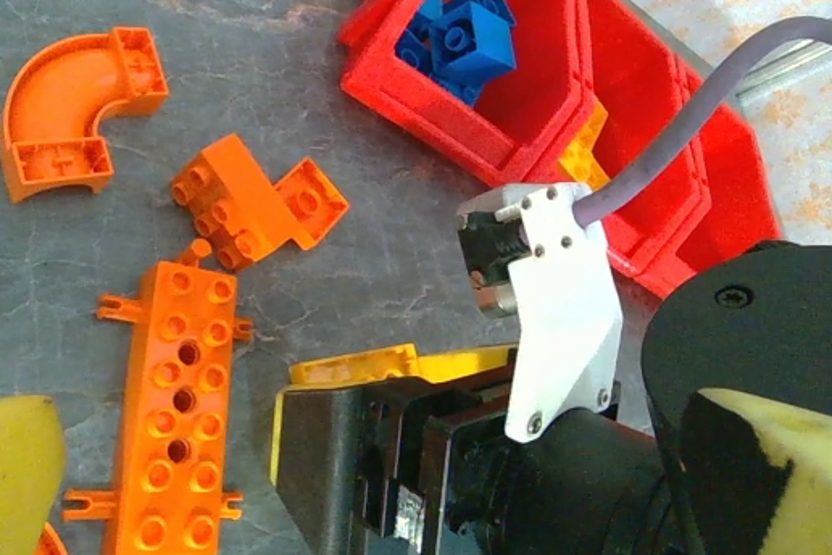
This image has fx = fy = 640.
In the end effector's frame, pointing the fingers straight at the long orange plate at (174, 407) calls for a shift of 6.5 cm to the left and 8.7 cm down.
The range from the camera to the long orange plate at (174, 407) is 21.3 cm.
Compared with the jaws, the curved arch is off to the left.
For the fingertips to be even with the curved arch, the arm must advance 15.6 cm.
